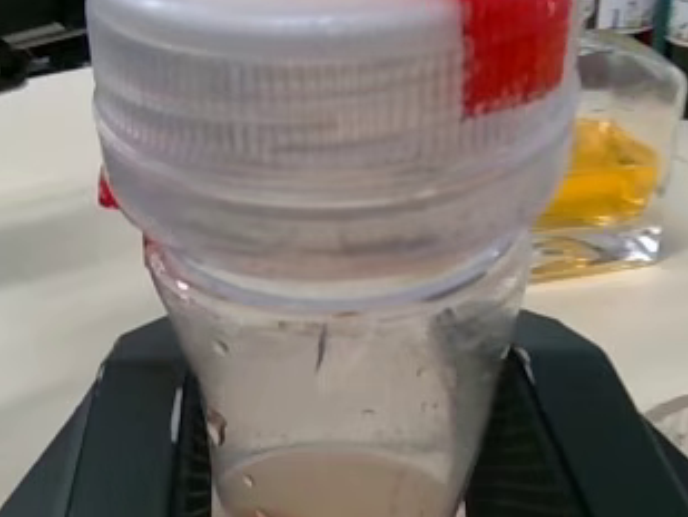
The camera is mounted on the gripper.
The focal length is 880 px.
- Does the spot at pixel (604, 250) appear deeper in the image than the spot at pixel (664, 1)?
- no
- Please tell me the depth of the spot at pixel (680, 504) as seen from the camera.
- roughly 6cm
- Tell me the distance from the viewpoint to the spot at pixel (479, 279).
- roughly 7cm
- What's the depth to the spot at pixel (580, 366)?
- roughly 8cm
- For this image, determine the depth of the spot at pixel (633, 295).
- roughly 37cm
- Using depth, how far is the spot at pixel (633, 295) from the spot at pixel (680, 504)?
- roughly 32cm
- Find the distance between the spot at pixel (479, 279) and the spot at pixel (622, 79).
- roughly 32cm
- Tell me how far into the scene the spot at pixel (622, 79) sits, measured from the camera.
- roughly 36cm
